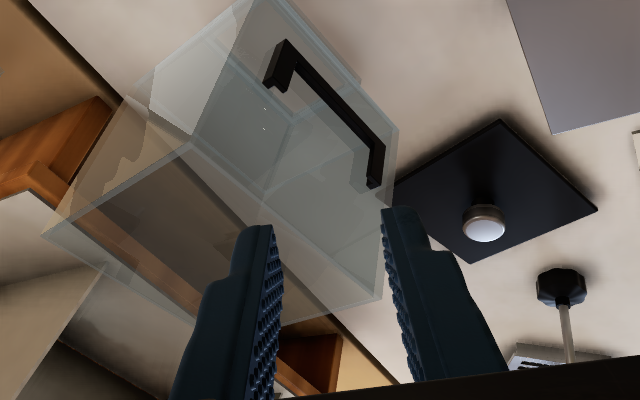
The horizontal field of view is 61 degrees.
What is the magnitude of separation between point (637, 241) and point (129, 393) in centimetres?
54.2

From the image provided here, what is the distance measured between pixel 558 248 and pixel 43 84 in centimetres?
45.6

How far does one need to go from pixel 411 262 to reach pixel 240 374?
0.156 feet

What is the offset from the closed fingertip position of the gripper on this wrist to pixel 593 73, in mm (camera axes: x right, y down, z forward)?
(93, -58, 28)

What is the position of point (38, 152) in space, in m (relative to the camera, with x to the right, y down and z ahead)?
(-0.214, -0.036, 0.414)

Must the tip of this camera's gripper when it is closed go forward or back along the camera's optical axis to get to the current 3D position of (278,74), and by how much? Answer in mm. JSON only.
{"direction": "forward", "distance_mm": 79}

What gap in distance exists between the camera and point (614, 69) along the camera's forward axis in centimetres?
18.9

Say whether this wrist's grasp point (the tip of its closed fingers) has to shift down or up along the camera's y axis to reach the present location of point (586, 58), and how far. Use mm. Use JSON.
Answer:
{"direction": "up", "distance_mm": 62}

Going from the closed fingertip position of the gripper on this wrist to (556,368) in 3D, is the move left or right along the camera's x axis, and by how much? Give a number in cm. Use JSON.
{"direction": "right", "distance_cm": 2.8}

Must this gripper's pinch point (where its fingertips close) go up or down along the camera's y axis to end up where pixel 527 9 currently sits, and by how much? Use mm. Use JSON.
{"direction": "up", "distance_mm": 76}

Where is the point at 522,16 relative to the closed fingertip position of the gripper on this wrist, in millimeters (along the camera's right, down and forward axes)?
(64, -74, 16)

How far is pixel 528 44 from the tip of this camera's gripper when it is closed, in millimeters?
99

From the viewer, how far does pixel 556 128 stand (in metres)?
0.212

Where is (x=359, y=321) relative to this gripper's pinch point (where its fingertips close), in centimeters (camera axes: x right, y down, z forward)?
(4.4, 13.0, 48.2)

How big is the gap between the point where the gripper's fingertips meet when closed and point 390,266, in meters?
0.024

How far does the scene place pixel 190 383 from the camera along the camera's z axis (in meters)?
0.100

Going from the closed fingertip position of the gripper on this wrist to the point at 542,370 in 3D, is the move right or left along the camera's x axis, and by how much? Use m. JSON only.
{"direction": "right", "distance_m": 0.027}

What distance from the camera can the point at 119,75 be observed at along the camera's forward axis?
1.360 feet

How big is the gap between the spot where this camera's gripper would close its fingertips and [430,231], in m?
0.326

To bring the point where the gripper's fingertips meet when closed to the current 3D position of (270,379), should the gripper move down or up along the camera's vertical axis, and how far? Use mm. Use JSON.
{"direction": "down", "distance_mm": 26}
